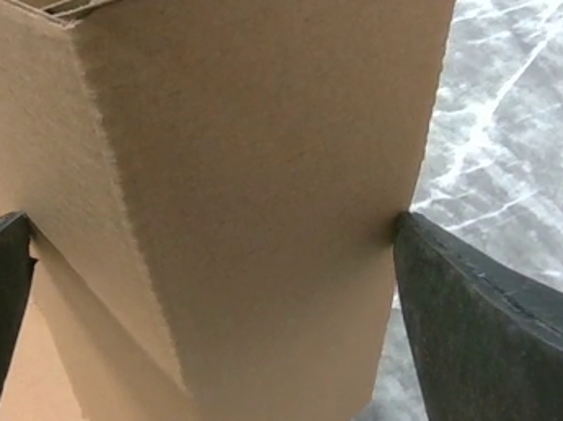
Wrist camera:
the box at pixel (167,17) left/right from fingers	left: 0.3 centimetres
